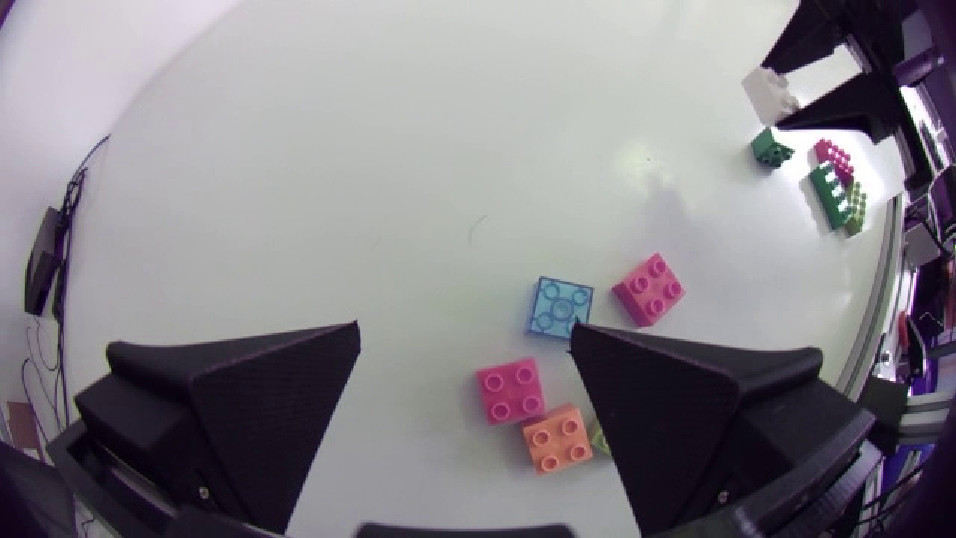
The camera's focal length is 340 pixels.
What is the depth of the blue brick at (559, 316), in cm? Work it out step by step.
Real size ≈ 2.9 cm
Edge pixels: (555, 335), (567, 282)
Size in pixels = sqrt((567 - 555)^2 + (335 - 282)^2) = 54 px
Depth = focal length * real size / size in pixels = 340 * 2.9 / 54 = 18.3 cm
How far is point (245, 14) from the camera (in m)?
0.354
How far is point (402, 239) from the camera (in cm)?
21.3
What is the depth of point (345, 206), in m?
0.225
